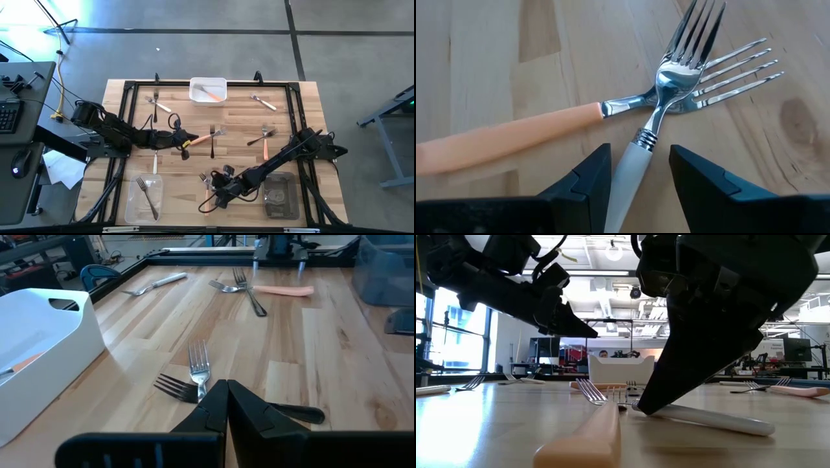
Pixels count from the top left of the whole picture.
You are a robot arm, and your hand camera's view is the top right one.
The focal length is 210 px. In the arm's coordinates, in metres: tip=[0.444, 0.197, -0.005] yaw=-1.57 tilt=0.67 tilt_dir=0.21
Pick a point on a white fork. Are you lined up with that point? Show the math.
White fork: pixel (636, 169)
Where the gripper would land if lowered vertically: (647, 152)
Error right in the image ≈ -0.005 m
Error up in the image ≈ -0.010 m
Image right, in the arm's axes = (cos(yaw), sin(yaw)) = (cos(-1.57), sin(-1.57)) = (0.001, -1.000)
Image up, in the arm's axes = (-sin(yaw), cos(yaw)) = (1.000, 0.001)
Move = error right × image right + error up × image up = -0.005 × (0.001, -1.000) + (-0.010) × (1.000, 0.001) = (-0.010, 0.005) m
Target = tip + move = (0.444, 0.197) + (-0.010, 0.005) = (0.434, 0.202) m
Length of the move = √((-0.010)² + 0.005²) = 0.011 m
Lined up (within 0.02 m)? 0.011 < 0.02, so yes
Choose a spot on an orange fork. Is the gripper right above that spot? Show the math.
Orange fork: pixel (513, 137)
Where the gripper would land if lowered vertically: (647, 152)
Error right in the image ≈ -0.069 m
Error up in the image ≈ 0.007 m
Image right, in the arm's axes = (cos(yaw), sin(yaw)) = (cos(-1.57), sin(-1.57)) = (0.001, -1.000)
Image up, in the arm's axes = (-sin(yaw), cos(yaw)) = (1.000, 0.001)
Move = error right × image right + error up × image up = -0.069 × (0.001, -1.000) + 0.007 × (1.000, 0.001) = (0.007, 0.069) m
Target = tip + move = (0.444, 0.197) + (0.007, 0.069) = (0.451, 0.266) m
Length of the move = √(0.007² + 0.069²) = 0.069 m
Lined up (within 0.02 m)? 0.069 ≥ 0.02, so no
